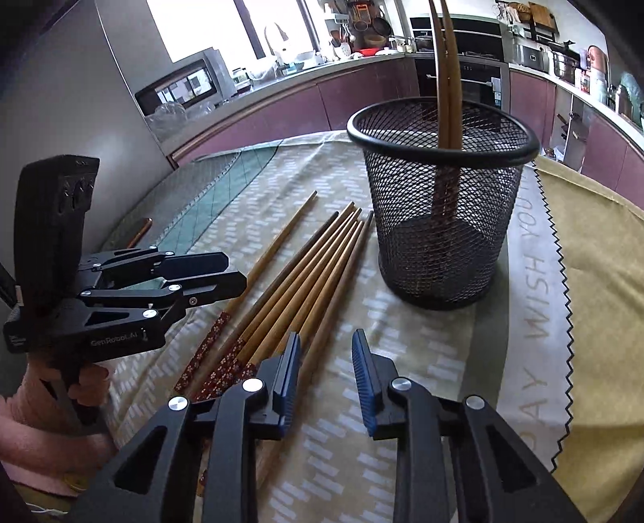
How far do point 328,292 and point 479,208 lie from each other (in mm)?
104

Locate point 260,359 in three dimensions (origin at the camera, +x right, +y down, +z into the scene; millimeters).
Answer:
(-38, 49, 140)

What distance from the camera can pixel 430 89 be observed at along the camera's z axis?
5.023 feet

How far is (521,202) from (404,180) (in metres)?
0.170

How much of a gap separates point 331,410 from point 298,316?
0.202 feet

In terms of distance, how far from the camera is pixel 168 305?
0.373ft

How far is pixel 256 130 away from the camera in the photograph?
715 millimetres

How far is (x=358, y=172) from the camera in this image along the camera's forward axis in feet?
0.811

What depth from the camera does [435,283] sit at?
120mm

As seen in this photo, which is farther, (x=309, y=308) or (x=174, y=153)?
(x=174, y=153)

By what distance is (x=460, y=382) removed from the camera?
104mm

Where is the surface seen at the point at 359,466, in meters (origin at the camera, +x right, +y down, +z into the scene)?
(0.017, 0.091, 0.093)

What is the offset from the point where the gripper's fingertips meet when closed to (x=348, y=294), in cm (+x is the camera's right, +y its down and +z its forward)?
(1.5, -2.6, 2.9)

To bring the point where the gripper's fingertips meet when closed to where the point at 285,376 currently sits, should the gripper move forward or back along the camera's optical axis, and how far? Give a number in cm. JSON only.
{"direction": "back", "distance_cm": 4.4}

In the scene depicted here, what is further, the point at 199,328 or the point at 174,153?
the point at 174,153

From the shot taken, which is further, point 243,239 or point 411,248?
point 243,239

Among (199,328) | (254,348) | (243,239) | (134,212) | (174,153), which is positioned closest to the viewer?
(254,348)

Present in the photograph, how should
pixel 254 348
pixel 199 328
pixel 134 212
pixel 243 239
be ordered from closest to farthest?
pixel 254 348 < pixel 199 328 < pixel 243 239 < pixel 134 212

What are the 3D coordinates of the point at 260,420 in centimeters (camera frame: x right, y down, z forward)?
(-1.9, 4.3, 6.5)

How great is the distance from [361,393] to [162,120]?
742mm

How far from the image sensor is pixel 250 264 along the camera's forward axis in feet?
0.661

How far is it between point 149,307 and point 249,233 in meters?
0.138

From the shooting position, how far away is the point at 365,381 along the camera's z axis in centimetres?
8.4

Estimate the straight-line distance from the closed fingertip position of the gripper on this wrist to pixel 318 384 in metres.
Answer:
0.022

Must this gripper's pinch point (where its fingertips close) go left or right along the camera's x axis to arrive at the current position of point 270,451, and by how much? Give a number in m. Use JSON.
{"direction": "left", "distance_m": 0.030}

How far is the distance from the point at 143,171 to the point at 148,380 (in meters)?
0.488

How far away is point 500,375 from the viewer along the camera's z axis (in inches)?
3.85
